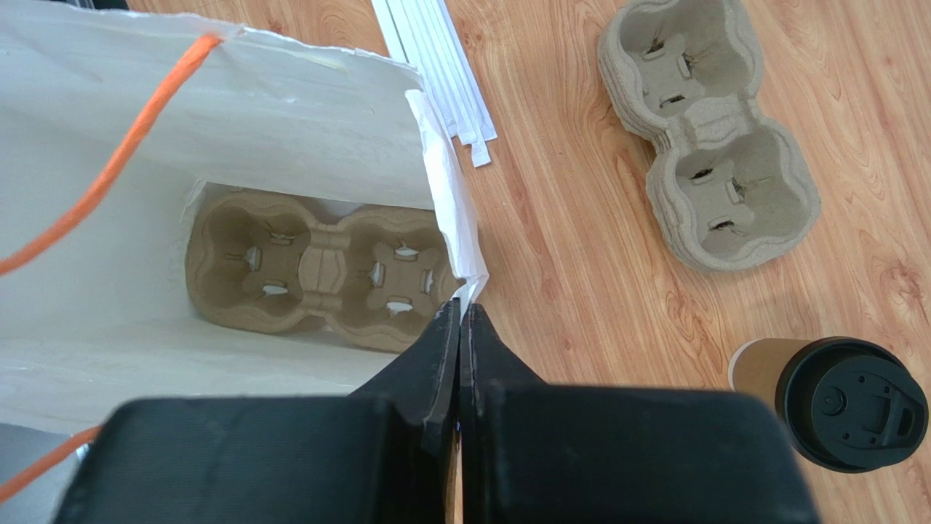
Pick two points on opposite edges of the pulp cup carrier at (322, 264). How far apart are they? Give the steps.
True size: about 9.6 cm
Endpoints: (313, 329), (331, 212)
Apparent size = sqrt((331 - 313)^2 + (329 - 212)^2) = 118 px
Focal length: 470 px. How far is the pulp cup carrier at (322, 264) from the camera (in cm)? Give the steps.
Depth = focal length * true size / apparent size = 470 * 9.6 / 118 = 38.2 cm
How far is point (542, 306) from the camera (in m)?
0.404
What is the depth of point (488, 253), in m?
0.405
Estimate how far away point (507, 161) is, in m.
0.406
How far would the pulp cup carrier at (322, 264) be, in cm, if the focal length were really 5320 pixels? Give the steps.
Depth = focal length * true size / apparent size = 5320 * 9.6 / 118 = 432.8 cm
